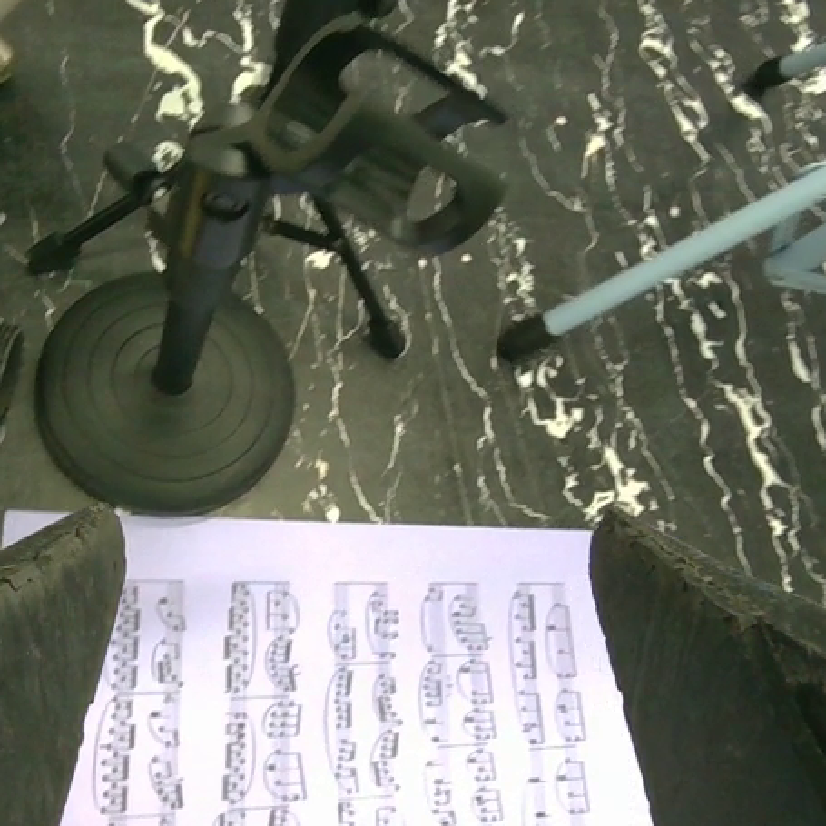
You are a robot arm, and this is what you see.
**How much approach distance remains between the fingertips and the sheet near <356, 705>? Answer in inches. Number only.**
1.7

